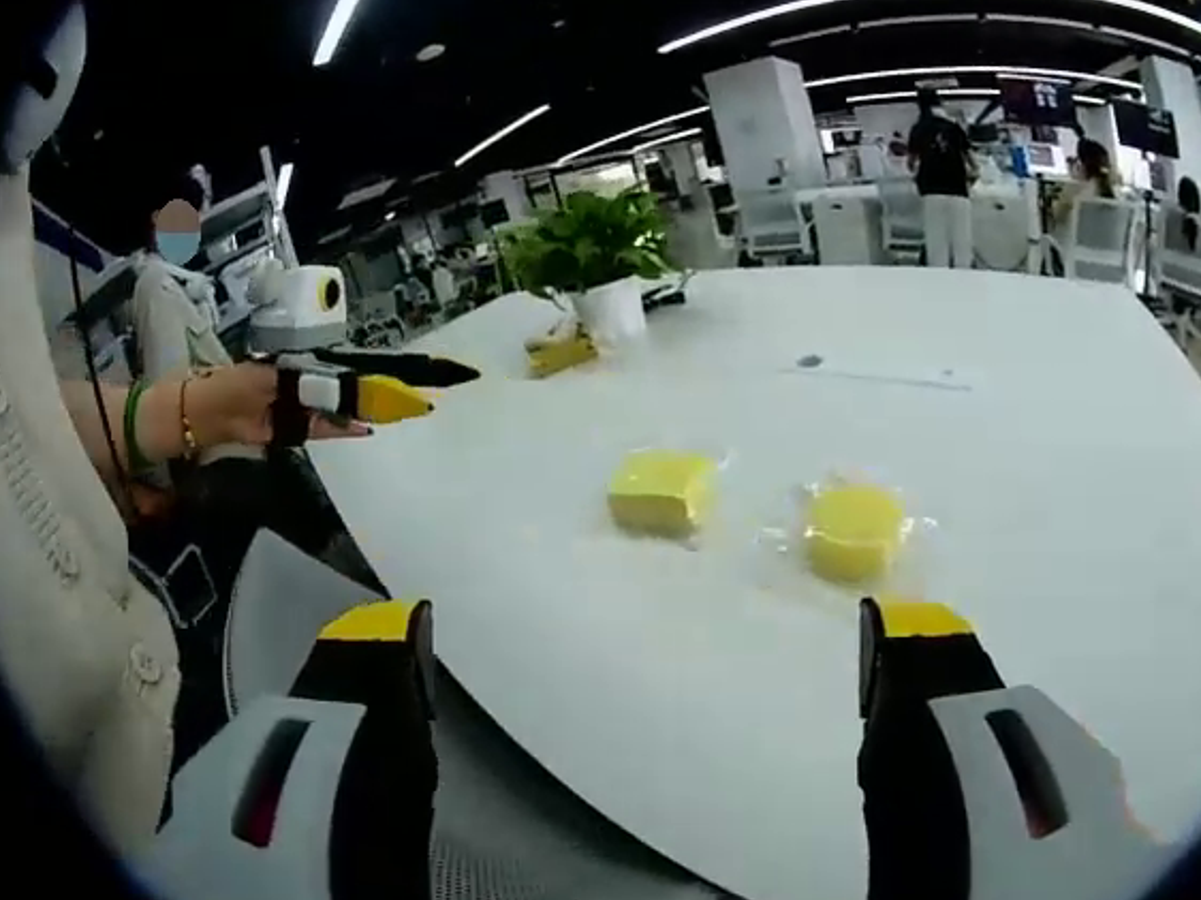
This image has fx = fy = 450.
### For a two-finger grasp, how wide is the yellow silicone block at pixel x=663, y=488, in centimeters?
9.3

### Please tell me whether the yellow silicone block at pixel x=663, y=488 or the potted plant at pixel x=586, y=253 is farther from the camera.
potted plant

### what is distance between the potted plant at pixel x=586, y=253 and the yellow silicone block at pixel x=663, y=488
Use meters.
0.520

